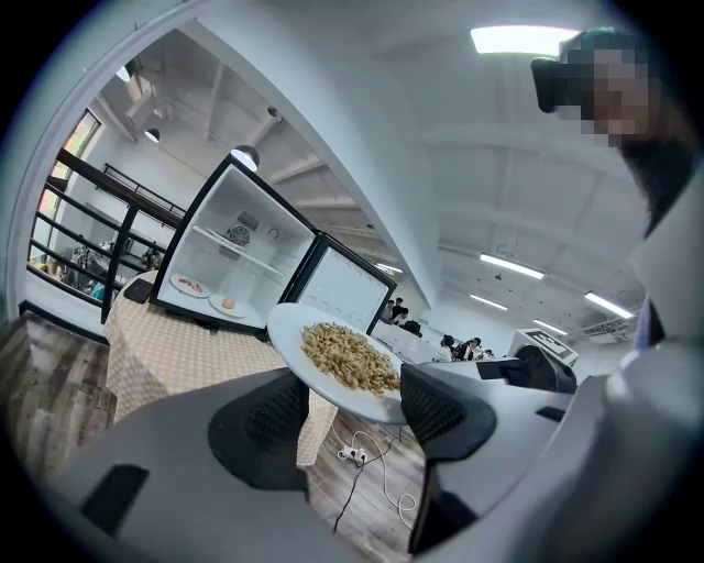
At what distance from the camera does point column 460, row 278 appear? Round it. 4.8 m
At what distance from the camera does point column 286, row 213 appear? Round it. 0.5 m
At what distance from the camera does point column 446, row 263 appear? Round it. 4.5 m
